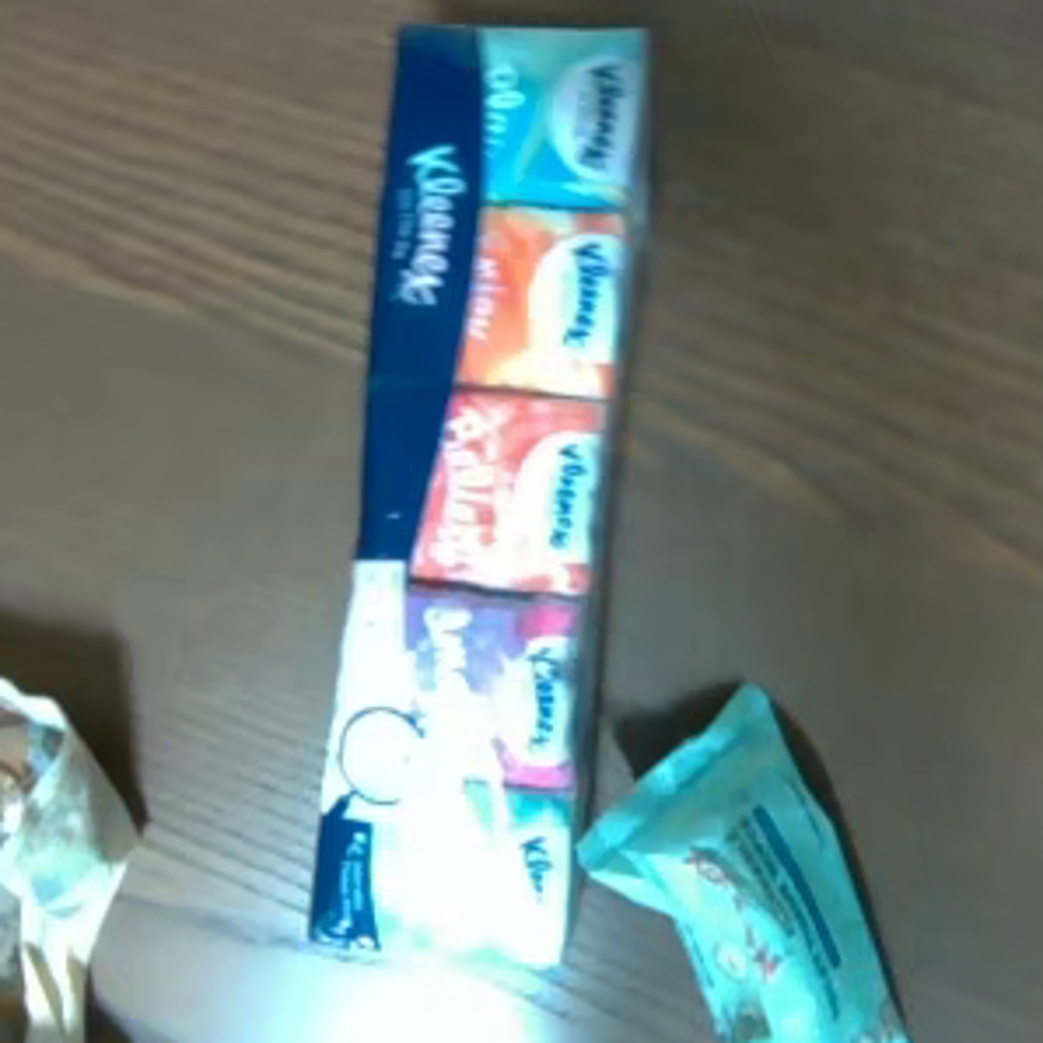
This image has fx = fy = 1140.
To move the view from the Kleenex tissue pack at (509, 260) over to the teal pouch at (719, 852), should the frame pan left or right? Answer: Right.
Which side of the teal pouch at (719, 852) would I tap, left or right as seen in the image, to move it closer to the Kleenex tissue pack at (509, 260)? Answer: Right.
